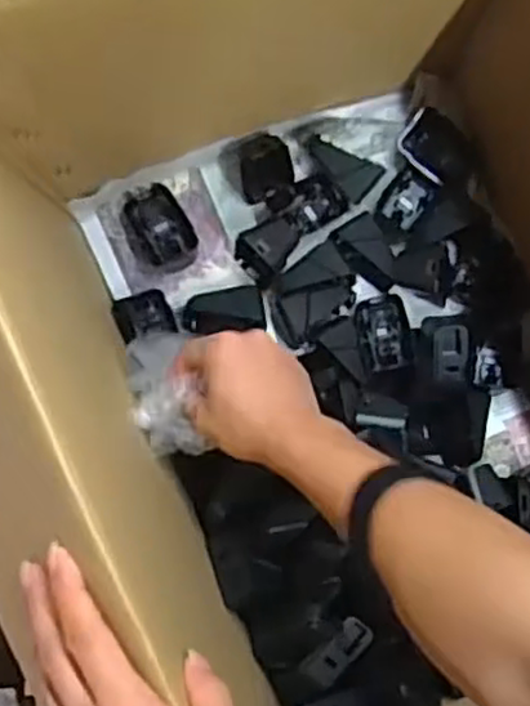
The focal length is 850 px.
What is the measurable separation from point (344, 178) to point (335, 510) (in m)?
0.382

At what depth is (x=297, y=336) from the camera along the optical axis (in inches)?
29.85

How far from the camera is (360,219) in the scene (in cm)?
76.6

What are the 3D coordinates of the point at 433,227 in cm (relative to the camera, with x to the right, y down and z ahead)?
(15.2, -10.9, 75.1)

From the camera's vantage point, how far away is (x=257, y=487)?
2.286 feet

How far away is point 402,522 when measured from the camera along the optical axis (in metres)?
0.423

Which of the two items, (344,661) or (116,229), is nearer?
(344,661)

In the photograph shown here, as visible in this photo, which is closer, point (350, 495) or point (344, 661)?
point (350, 495)

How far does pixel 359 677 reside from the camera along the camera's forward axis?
70.8cm

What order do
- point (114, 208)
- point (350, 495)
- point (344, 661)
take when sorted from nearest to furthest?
point (350, 495)
point (344, 661)
point (114, 208)

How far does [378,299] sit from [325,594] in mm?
269

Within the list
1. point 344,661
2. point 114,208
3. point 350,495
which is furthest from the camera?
point 114,208

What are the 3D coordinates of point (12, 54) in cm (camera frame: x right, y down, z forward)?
(-12.2, -14.6, 46.1)

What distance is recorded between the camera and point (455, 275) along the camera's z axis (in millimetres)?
776

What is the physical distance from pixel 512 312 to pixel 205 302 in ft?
0.920

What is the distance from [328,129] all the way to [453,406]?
275 mm

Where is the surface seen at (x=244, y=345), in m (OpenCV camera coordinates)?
(-0.011, -0.003, 0.578)

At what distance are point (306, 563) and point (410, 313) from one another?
0.254 meters

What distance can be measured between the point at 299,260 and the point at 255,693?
1.217ft

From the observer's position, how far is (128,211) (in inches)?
30.83

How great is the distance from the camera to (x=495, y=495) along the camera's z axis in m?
0.729

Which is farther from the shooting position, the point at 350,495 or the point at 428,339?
the point at 428,339

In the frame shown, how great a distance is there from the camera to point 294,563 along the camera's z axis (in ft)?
2.270
